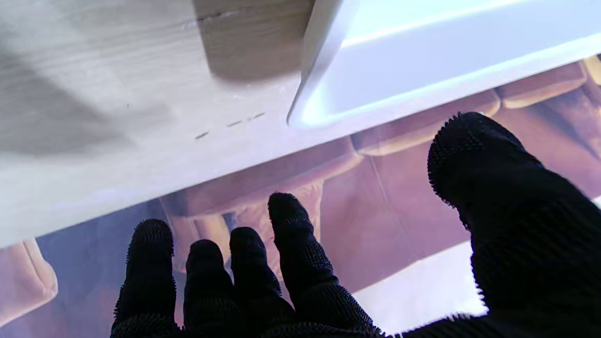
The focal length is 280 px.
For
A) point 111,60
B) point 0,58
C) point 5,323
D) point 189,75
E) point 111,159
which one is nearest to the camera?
point 0,58

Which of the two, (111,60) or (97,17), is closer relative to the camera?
(97,17)

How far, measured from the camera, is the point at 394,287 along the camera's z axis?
2.219ft

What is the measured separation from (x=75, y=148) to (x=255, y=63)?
0.435 feet

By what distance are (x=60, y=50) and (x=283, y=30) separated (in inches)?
3.71

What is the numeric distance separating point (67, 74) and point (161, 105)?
0.181 ft

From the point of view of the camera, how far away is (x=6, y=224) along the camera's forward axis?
0.28m

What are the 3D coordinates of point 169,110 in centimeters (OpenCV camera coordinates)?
(-8.4, -3.7, 17.5)

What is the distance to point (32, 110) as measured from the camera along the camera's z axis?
125mm

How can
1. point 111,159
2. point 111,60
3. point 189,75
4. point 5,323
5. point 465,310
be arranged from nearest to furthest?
1. point 111,60
2. point 189,75
3. point 111,159
4. point 5,323
5. point 465,310

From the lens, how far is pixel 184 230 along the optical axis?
0.60m

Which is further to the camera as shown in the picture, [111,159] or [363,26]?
[111,159]

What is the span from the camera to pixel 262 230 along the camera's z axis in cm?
65.8

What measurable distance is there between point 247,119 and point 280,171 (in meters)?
0.44

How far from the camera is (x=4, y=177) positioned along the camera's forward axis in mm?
176

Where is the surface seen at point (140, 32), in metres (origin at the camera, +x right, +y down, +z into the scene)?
(-0.063, -0.054, 0.107)

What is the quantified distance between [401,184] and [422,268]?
21.2 centimetres

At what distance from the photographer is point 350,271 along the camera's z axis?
2.205 ft

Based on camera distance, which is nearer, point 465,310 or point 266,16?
point 266,16

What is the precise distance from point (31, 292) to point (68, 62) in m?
0.56

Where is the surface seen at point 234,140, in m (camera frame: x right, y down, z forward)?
(-0.070, -0.030, 0.291)

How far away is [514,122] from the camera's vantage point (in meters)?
0.74

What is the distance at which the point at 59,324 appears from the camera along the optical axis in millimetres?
442
